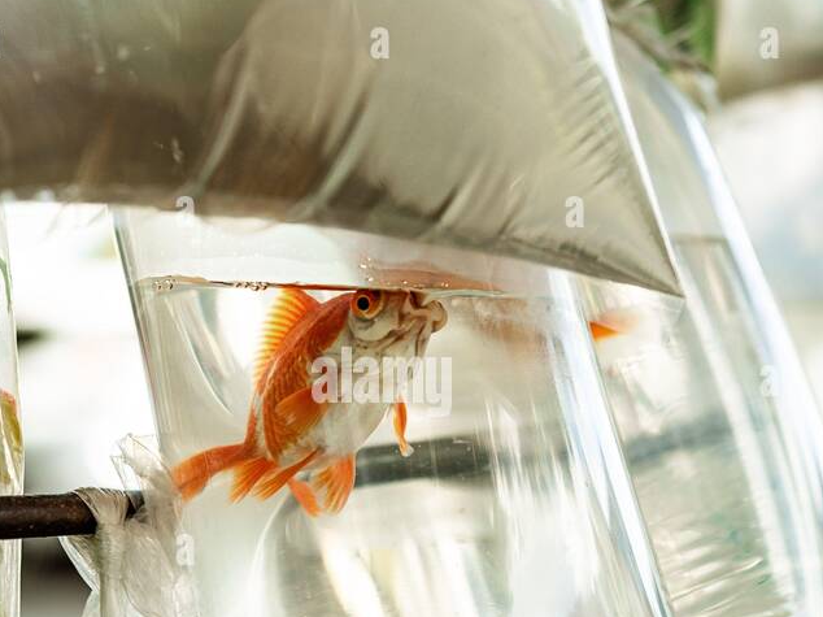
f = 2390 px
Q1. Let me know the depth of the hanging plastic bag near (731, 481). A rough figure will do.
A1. 65cm

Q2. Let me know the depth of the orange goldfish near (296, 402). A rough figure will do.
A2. 52cm

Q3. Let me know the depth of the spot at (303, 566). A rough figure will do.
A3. 53cm

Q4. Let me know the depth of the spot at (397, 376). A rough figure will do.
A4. 53cm

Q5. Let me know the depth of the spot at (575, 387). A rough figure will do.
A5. 55cm

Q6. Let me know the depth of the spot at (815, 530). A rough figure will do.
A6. 65cm

